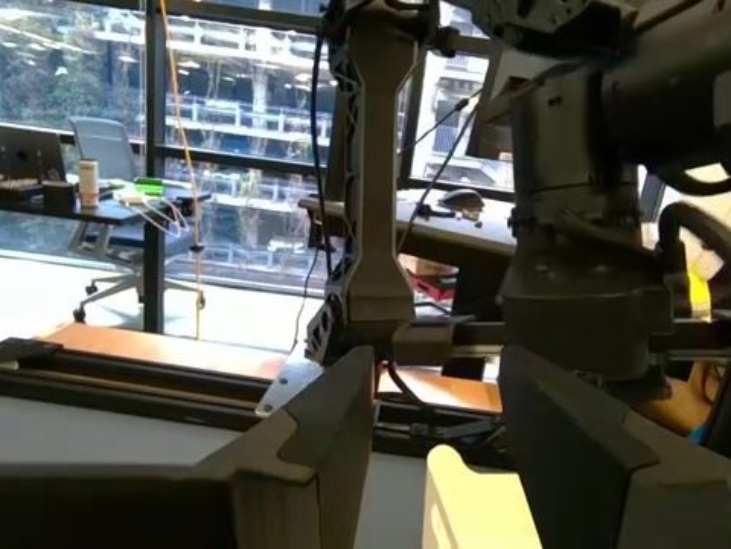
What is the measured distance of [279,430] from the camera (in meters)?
0.067

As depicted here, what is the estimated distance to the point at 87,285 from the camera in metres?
3.011

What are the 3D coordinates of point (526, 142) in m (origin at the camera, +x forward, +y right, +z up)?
(0.219, 0.073, 0.059)

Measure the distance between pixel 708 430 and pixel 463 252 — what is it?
0.444m

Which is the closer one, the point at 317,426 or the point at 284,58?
the point at 317,426

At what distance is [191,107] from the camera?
10.100 feet

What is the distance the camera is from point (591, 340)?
173 mm

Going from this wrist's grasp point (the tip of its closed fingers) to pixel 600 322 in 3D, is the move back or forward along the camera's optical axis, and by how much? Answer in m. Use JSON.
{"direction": "forward", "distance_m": 0.062}

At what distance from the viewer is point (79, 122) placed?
8.462 ft

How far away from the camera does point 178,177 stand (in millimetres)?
3184

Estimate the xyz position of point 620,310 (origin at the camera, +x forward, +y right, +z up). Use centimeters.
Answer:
(16.7, 8.9, -1.3)

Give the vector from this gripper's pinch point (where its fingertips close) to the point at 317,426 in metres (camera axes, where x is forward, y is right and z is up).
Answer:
(-0.040, -0.022, -0.001)

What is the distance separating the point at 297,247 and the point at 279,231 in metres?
0.158

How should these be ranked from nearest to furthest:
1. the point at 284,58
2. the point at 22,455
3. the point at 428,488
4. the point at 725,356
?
the point at 725,356, the point at 428,488, the point at 22,455, the point at 284,58

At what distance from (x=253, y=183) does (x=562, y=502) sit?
10.580 ft

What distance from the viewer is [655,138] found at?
17.9 centimetres

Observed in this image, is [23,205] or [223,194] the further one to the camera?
[223,194]

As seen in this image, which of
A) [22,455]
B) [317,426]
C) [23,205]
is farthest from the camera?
[23,205]

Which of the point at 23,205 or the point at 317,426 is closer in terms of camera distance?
the point at 317,426

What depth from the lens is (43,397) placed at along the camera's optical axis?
1.569 feet

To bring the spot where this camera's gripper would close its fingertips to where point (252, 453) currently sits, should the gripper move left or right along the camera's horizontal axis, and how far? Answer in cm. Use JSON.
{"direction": "left", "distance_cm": 3.0}

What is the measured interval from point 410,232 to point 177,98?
2.710 meters

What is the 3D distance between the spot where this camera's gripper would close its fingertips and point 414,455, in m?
0.381

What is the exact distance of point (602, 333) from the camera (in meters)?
0.170

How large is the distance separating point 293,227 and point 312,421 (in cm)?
318.1

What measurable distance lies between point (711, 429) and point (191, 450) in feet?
1.548

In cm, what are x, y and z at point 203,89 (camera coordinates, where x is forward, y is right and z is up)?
(304.6, -98.2, 112.5)
